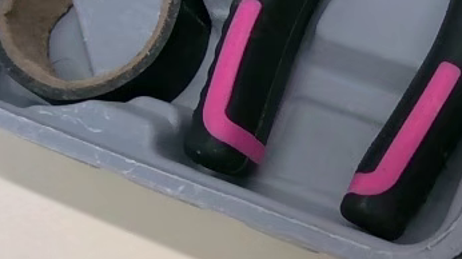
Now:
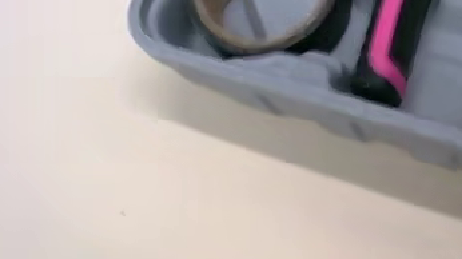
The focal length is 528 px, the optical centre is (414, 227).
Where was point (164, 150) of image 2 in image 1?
out of view
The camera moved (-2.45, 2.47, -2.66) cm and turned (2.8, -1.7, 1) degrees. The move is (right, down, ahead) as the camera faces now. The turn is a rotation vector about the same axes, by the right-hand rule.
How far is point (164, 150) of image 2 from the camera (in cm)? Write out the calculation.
Same point in image 1: out of view, so can't triangulate
Depth ≈ 13.9 cm
